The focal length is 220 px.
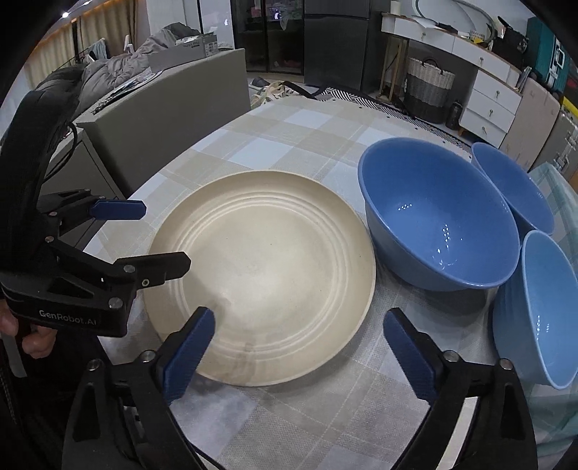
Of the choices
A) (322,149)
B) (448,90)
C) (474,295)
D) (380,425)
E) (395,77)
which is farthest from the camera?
(395,77)

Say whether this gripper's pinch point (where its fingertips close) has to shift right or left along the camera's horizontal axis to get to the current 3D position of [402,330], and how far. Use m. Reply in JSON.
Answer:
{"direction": "right", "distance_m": 0.045}

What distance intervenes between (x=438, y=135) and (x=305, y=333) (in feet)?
4.971

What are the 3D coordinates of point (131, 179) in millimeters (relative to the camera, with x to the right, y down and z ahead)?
(-360, -151, 354)

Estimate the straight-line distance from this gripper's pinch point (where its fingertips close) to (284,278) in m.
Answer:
0.071

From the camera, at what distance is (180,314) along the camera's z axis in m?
0.163

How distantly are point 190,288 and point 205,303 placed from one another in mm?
20

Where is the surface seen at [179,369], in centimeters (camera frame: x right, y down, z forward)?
(-4.5, 4.5, 6.6)

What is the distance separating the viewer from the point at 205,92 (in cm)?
40.1

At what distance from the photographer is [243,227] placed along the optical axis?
22.4cm

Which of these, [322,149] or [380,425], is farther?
[322,149]

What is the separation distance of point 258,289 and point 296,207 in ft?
0.307

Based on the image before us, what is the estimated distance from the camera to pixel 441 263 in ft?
0.623

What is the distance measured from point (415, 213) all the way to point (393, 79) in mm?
1663

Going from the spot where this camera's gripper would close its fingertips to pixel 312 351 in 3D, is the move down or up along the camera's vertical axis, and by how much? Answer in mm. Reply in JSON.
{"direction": "down", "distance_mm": 39}

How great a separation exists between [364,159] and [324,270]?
10.3 cm

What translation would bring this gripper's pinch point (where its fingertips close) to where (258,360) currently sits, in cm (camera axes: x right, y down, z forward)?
(-3.3, 4.8, 2.3)

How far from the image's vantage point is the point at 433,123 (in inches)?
46.35

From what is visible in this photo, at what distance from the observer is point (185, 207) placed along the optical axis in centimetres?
19.9

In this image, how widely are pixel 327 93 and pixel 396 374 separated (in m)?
1.702

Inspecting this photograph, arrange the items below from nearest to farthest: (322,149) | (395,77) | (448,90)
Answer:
(322,149)
(448,90)
(395,77)

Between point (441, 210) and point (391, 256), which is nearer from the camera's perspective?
point (391, 256)

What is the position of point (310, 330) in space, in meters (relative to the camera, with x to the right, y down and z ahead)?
(0.009, 0.065, 0.171)

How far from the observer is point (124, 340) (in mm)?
163

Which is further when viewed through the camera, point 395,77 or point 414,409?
point 395,77

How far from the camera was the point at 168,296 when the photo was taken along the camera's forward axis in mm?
166

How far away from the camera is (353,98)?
49.93 inches
